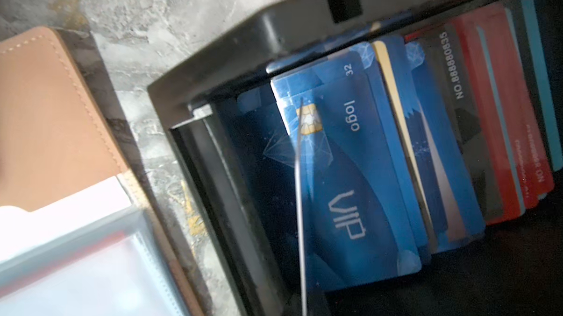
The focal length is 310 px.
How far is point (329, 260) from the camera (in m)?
0.142
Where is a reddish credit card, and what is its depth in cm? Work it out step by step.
Pixel: (485, 88)
Endpoints: (468, 13), (507, 220)
Apparent size = √((507 − 468)² + (220 − 13)²) = 211 px
Physical size ≈ 8.9 cm
Depth = focal length × physical size ÷ apparent size = 310 × 8.9 ÷ 211 = 13.1 cm
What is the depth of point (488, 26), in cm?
13.2
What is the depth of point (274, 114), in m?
0.132
